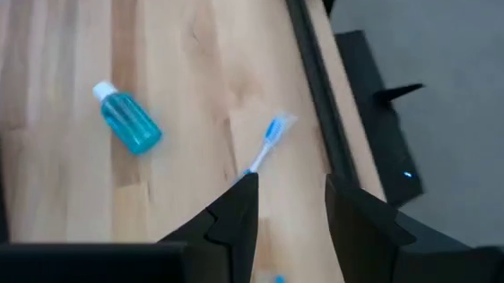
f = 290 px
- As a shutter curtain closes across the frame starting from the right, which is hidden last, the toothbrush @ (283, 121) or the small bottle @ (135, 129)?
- The small bottle
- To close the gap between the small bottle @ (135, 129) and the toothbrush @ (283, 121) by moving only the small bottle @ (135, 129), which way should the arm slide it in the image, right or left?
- Right
